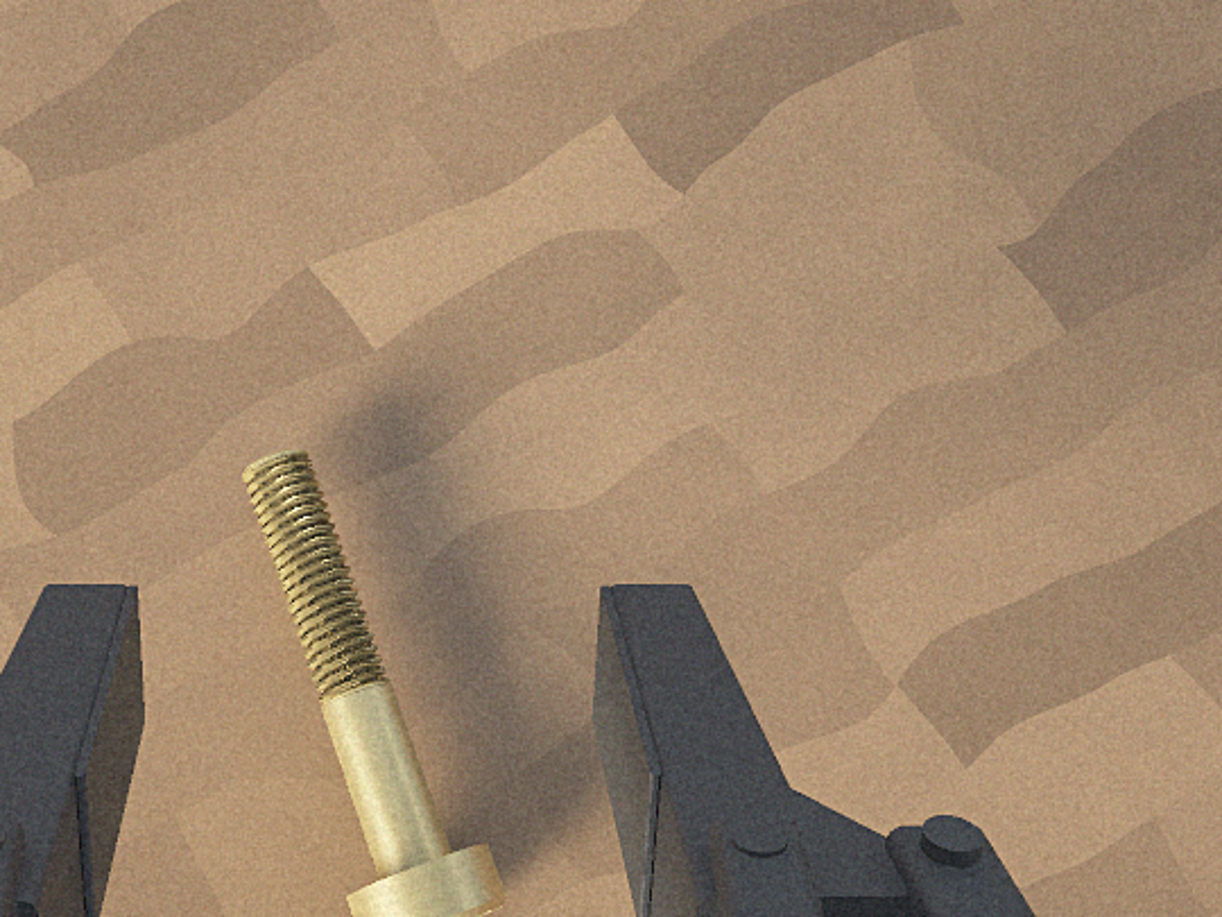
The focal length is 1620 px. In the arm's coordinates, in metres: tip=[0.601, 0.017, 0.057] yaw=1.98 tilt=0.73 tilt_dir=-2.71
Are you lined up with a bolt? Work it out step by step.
Bolt: pixel (363, 709)
Going straight down, the gripper lands at: (375, 712)
Offset right in the picture ~ -0.002 m
Offset up in the picture ~ 0.001 m
Picture right, in the arm's axes = (cos(yaw), sin(yaw)) = (cos(1.98), sin(1.98)) = (-0.398, 0.917)
Picture up, in the arm's axes = (-sin(yaw), cos(yaw)) = (-0.917, -0.398)
Move = offset right * picture right + offset up * picture up = -0.002 * (-0.398, 0.917) + 0.001 * (-0.917, -0.398) = (0.000, -0.002) m
Target = tip + move = (0.601, 0.017) + (0.000, -0.002) = (0.601, 0.015) m
Distance to move = sqrt(0.000**2 + (-0.002)**2) = 0.002 m
Lined up (within 0.02 m)? 0.002 < 0.02, so yes
